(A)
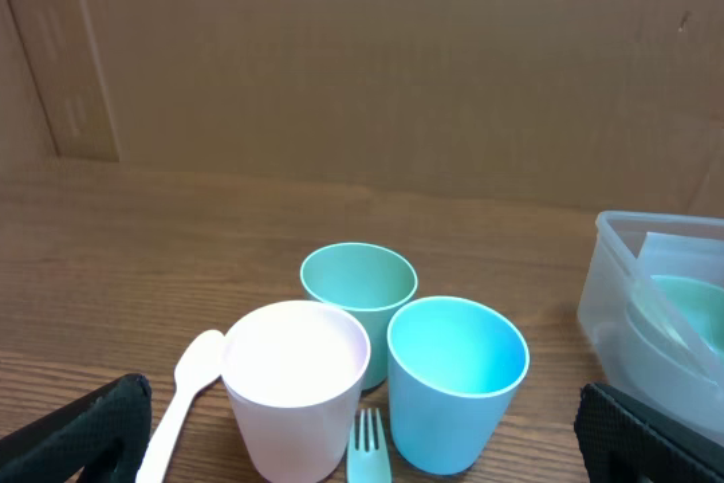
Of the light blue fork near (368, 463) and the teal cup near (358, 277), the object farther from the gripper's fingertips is the teal cup.
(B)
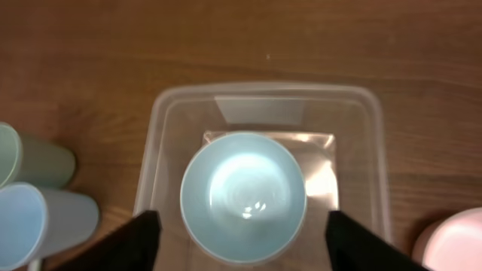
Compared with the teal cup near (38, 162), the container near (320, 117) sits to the right in the photo.
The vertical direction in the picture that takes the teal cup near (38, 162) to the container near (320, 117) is up.
